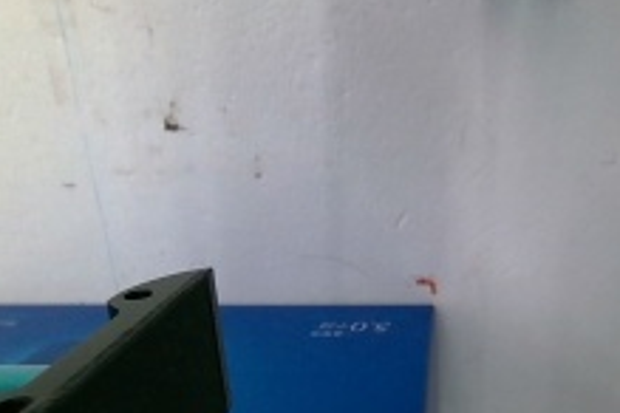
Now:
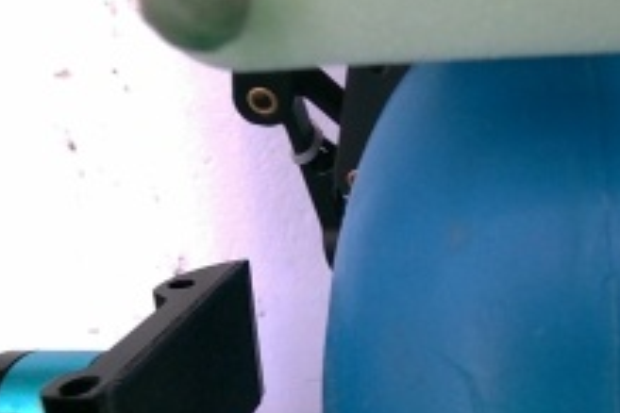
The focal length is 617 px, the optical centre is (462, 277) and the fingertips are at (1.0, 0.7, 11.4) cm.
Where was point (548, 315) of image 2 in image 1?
out of view
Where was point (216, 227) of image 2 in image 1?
[215, 69]
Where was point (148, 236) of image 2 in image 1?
[137, 73]
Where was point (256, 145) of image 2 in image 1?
out of view
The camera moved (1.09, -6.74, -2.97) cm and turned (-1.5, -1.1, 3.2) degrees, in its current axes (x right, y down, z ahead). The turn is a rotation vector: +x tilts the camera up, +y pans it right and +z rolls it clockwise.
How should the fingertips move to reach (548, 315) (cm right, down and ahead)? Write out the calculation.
Same point in image 1: out of view, so can't triangulate
Estimated depth ≈ 5.6 cm
Right of the camera = (x − centre x) × depth ÷ focal length = (548 − 462) × 5.6 ÷ 617 = 0.8 cm
Down from the camera = (y − centre y) × depth ÷ focal length = (315 − 277) × 5.6 ÷ 617 = 0.3 cm
From the fingertips = (right, down, depth) − fingertips = (0.8, 0.3, 5.6) − (1.0, 0.7, 11.4) = (-0.2, -0.4, -5.8) cm
Between the fingers? no
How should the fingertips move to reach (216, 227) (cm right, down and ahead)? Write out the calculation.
Same point in image 1: (215, 69)
Lens distortion: small
Without the rotation = (215, 69) rotated by (1.5, 1.1, -3.2) degrees = (215, 66)
Parallax in y = 66 − 227 = -161 px
Pixels from centre = 66 − 277 = -211 px
Depth = (focal length × move down − pixels from centre × move ahead) ÷ parallax = (617 × (-6.74) − (-211) × (-2.97)) ÷ (-161) = (-4158.58 − 626.67) ÷ (-161) = -4785.25 ÷ (-161) = 29.7 cm
Right of the camera = (x − centre x) × depth ÷ focal length = (216 − 462) × 29.7 ÷ 617 = -11.8 cm
Down from the camera = (y − centre y) × depth ÷ focal length = (227 − 277) × 29.7 ÷ 617 = -2.4 cm
From the fingertips = (right, down, depth) − fingertips = (-11.8, -2.4, 29.7) − (1.0, 0.7, 11.4) = (-12.8, -3.1, 18.3) cm
Between the fingers? no
